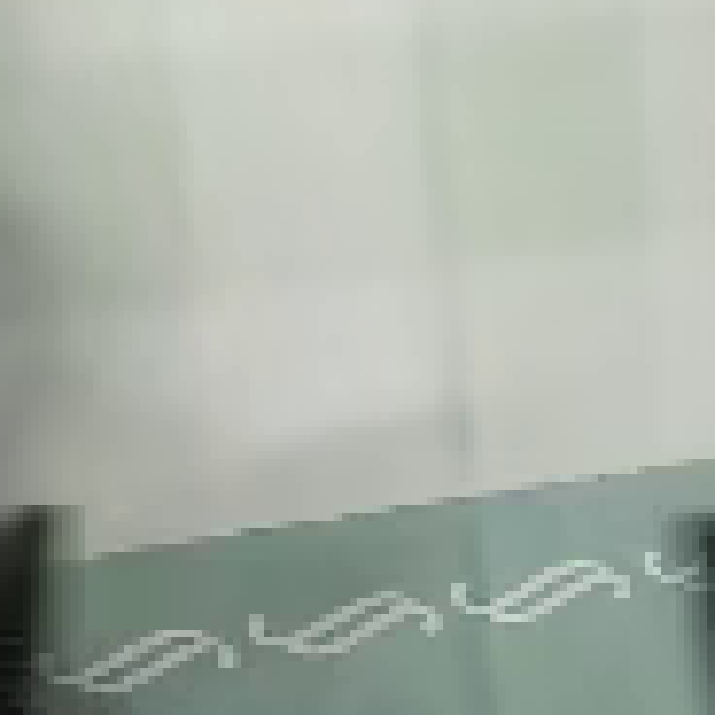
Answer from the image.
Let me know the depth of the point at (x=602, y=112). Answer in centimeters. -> Approximately 31.0 centimeters.
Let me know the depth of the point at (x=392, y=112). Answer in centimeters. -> Approximately 30.2 centimeters.
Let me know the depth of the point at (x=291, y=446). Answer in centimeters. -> Approximately 30.7 centimeters.
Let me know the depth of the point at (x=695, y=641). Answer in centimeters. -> Approximately 32.9 centimeters.
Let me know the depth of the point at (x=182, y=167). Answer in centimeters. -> Approximately 29.6 centimeters.
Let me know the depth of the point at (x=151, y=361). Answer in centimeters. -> Approximately 30.0 centimeters.
